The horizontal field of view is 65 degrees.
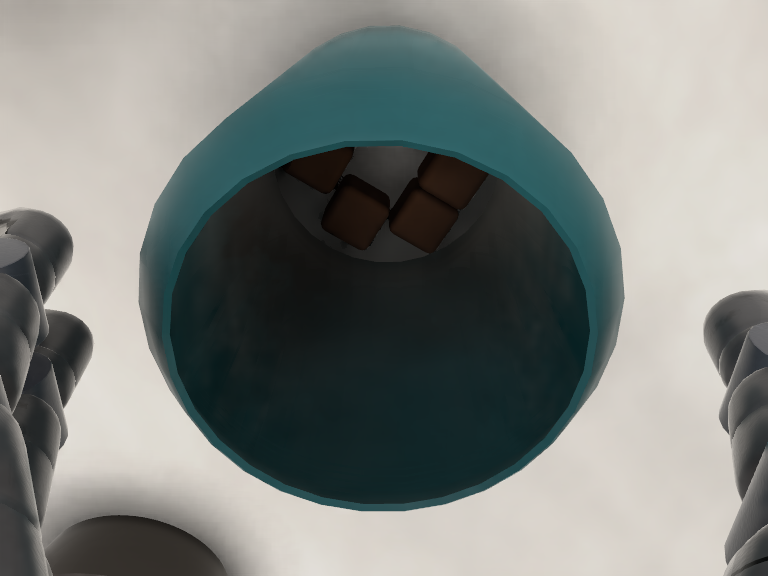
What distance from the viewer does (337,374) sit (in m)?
0.17

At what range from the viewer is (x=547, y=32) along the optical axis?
20.2cm

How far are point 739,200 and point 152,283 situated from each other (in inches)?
8.53

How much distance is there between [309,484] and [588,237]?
0.247 feet

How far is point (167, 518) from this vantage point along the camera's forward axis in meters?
0.31

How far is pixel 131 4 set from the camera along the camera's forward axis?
0.655 feet

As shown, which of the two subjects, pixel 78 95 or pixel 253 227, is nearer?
pixel 253 227

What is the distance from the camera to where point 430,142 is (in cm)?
8.7

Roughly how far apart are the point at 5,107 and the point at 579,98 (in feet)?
0.67

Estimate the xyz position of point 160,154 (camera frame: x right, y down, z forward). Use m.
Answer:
(-0.083, -0.049, 0.222)

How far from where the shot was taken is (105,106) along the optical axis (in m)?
0.21

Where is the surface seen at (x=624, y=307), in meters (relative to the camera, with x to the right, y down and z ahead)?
(0.100, 0.008, 0.248)

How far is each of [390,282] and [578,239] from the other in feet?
0.44

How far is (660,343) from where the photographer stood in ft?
0.84

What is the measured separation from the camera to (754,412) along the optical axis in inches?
3.66

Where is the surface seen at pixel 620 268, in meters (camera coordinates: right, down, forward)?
(0.042, -0.003, 0.106)

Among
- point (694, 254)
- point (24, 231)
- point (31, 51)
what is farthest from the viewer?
point (694, 254)

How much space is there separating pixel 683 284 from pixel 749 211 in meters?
0.04

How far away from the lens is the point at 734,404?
0.330 ft

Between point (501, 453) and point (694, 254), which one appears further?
point (694, 254)

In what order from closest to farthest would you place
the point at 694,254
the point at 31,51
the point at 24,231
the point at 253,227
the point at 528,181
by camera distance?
the point at 528,181
the point at 24,231
the point at 253,227
the point at 31,51
the point at 694,254

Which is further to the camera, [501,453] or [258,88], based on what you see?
[258,88]

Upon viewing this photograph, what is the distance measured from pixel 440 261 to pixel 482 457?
4.21 inches
